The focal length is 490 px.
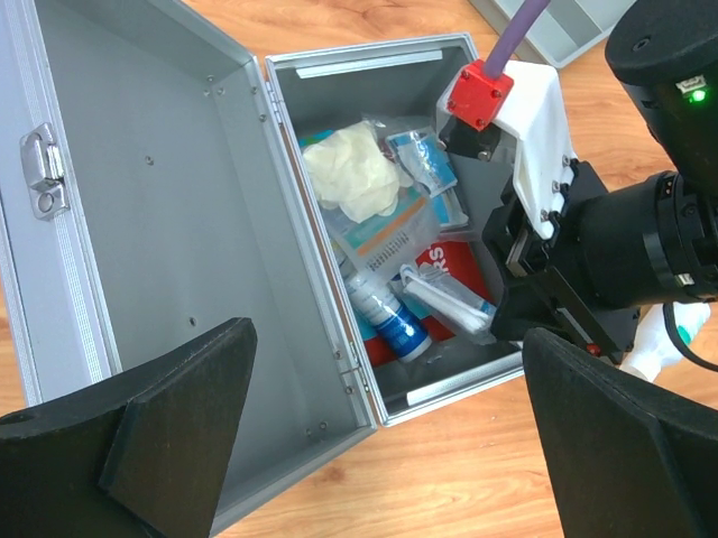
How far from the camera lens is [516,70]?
0.203 m

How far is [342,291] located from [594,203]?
0.149 meters

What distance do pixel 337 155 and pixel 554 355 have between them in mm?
292

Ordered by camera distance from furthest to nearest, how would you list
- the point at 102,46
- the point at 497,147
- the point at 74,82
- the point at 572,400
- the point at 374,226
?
the point at 374,226
the point at 102,46
the point at 74,82
the point at 497,147
the point at 572,400

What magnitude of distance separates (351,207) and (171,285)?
171mm

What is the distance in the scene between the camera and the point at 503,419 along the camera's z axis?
41.2 centimetres

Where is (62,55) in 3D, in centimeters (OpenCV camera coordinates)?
(-13.6, -9.8, 22.9)

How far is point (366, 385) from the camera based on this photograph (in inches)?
11.10

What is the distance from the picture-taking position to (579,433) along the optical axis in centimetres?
10.2

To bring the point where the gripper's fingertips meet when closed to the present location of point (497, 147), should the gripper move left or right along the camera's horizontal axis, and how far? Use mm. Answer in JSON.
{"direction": "right", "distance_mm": 52}

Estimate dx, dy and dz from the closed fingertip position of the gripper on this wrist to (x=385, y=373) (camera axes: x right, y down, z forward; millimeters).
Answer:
(13, 66, 248)

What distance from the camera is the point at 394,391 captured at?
1.301ft

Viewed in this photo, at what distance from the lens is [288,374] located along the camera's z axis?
29.0 centimetres

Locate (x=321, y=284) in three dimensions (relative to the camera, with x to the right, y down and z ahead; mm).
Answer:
(-22, 9, 293)

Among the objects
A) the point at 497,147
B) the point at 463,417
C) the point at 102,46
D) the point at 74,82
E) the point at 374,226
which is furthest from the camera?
the point at 463,417

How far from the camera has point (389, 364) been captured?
0.397 m

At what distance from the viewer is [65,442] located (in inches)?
2.64

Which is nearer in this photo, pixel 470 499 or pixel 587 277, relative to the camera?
pixel 587 277

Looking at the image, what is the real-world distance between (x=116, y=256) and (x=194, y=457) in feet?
0.438

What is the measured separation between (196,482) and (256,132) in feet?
0.817

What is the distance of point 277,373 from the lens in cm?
28.1

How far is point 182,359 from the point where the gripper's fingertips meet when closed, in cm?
6.1

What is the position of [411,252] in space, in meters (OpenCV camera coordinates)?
(0.042, -0.013, 0.384)

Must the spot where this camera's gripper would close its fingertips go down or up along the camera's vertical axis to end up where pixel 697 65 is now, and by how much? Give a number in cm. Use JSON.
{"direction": "up", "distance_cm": 7.7}

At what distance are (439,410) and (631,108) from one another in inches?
16.10

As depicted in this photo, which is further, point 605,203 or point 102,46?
point 102,46

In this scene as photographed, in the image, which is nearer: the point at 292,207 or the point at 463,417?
the point at 292,207
